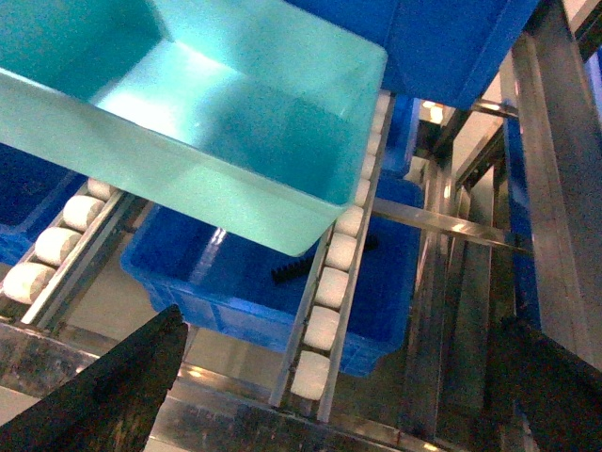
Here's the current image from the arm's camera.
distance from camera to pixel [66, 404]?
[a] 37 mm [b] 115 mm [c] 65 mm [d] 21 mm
c

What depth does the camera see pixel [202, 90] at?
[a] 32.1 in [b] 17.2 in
b

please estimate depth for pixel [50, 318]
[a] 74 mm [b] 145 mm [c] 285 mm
c

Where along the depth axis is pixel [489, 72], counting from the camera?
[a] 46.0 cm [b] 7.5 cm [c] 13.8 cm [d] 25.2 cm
a

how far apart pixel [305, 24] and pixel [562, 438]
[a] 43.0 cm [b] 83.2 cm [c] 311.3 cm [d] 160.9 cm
a

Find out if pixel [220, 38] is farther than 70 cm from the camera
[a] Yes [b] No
b

